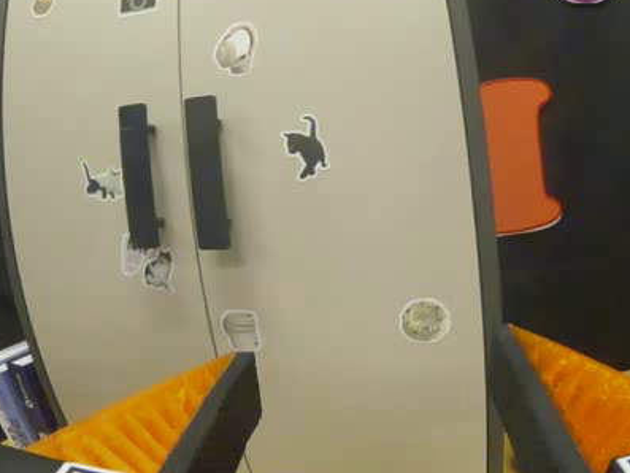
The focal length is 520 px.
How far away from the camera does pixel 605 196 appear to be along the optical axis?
846mm

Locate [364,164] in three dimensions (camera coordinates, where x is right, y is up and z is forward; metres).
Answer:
(0.041, 0.068, 0.419)

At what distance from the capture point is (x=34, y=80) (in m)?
0.49

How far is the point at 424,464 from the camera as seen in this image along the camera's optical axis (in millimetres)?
482

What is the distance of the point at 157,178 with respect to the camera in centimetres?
46.6

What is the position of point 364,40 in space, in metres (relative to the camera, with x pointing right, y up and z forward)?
(0.041, 0.186, 0.397)

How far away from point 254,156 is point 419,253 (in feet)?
0.56

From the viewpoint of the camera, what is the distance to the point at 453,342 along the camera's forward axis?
43.8 cm

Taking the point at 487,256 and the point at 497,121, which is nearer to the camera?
the point at 487,256

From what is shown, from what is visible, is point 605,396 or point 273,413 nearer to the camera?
point 605,396

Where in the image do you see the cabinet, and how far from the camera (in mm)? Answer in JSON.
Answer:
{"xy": [308, 21], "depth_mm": 405}

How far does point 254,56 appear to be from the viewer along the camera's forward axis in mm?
422

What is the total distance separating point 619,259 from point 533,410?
93.1 centimetres

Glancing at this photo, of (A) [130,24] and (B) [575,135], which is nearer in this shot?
(A) [130,24]

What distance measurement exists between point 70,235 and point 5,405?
0.43 meters

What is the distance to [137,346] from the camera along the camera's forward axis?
51.4 cm

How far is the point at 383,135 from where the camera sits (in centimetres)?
41.0

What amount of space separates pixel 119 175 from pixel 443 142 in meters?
0.31
